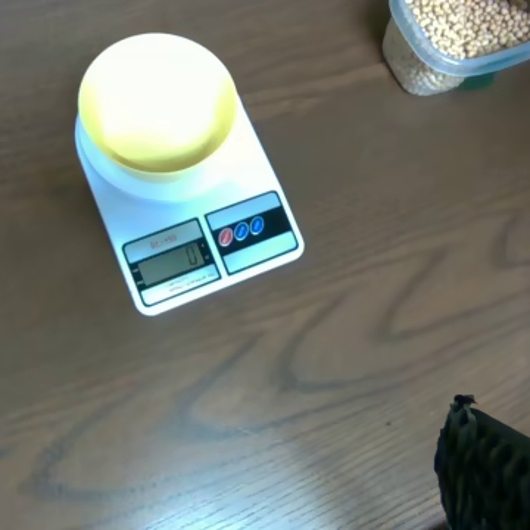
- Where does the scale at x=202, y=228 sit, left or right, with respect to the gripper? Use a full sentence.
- Relative to the end effector, the scale at x=202, y=228 falls on the left.
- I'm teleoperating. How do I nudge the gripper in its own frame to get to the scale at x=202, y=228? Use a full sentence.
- The gripper should go 15 mm left, 77 mm down and 303 mm forward.
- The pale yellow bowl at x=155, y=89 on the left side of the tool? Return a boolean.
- True
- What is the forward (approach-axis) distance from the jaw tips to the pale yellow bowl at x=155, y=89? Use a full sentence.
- Looking down the gripper's axis, the fingertips are behind the pale yellow bowl at x=155, y=89 by 348 mm.
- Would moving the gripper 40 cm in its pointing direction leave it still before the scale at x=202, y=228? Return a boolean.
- False
